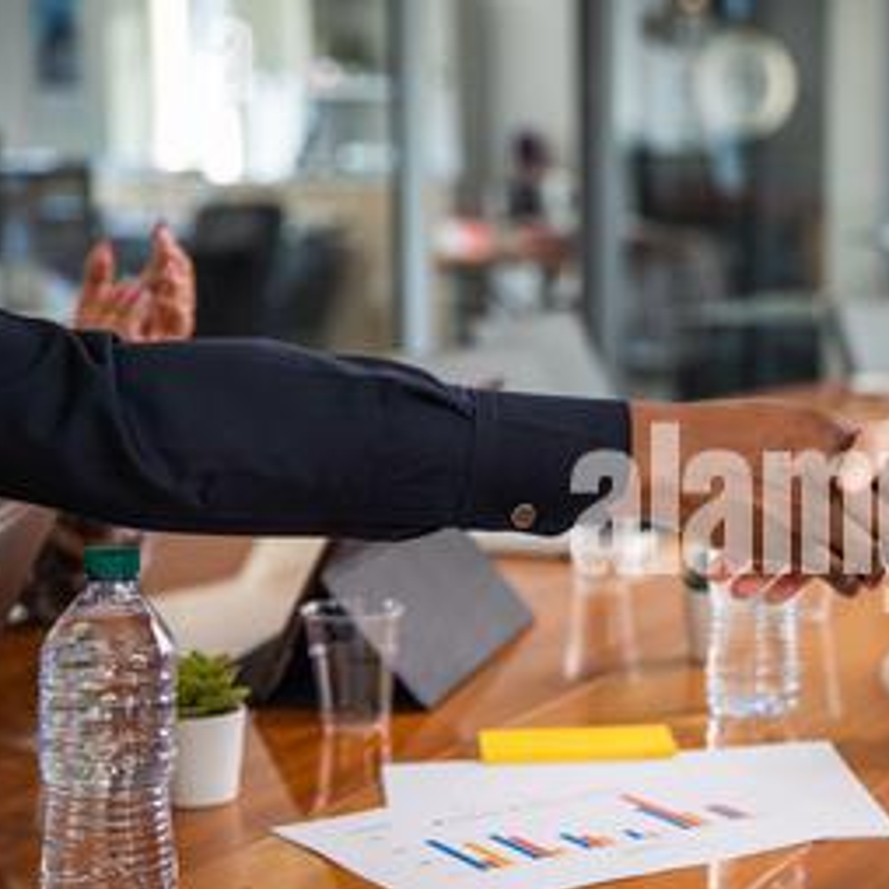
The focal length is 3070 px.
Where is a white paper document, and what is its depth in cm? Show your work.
Location: (593, 820)
Edges: (292, 841), (873, 799)
Apparent span = √((873 − 292)² + (841 − 799)²) = 583 px
Real span ≈ 31.8 cm
Depth = focal length × real span ÷ apparent span = 3070 × 31.8 ÷ 583 = 167.5 cm
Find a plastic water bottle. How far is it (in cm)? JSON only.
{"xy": [106, 761], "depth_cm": 162.8}
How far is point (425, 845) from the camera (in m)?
1.63
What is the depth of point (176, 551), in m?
2.33
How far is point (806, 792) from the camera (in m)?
1.73
